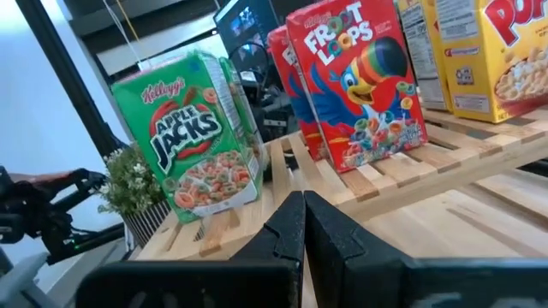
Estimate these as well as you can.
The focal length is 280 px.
How wide does the hand have to open to take the green box near (x=174, y=98)? (Unit: centimetres) Roughly is fine. Format: JSON
=> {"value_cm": 8}
For the potted plant and the green box near (x=174, y=98), which is farther from the camera? Format: JSON
=> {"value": "potted plant"}
Report the longest visible dimension of the green box near (x=174, y=98). (Unit: centimetres) Roughly is fine. Format: JSON
=> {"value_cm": 12}
Estimate the camera's range to the red box near (x=345, y=32). (Unit: centimetres) Roughly is fine. Format: JSON
=> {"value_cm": 19}
